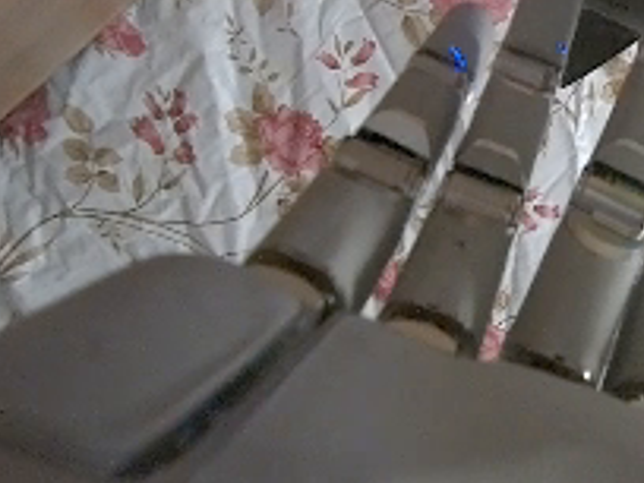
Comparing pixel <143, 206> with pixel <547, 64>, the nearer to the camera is pixel <547, 64>.
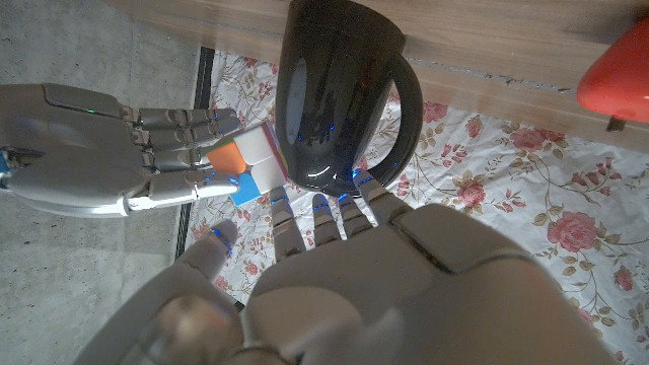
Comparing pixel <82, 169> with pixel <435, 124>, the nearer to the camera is pixel <82, 169>.
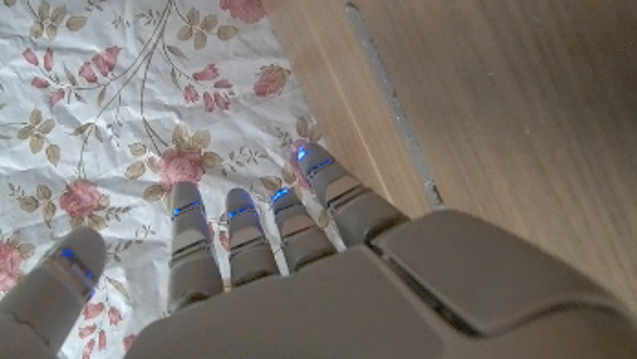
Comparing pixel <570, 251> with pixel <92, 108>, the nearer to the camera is pixel <570, 251>.
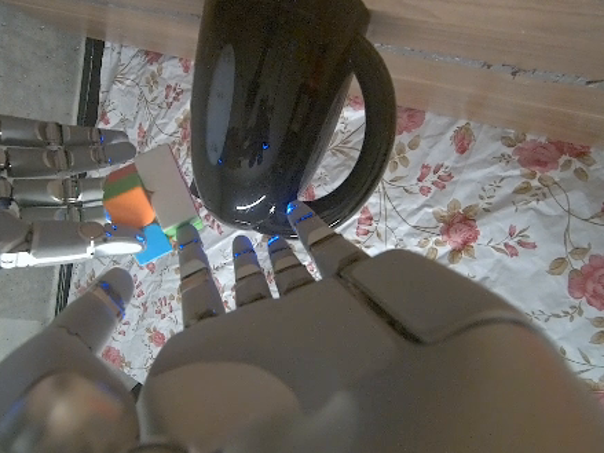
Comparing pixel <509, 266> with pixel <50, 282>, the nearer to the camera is pixel <509, 266>.
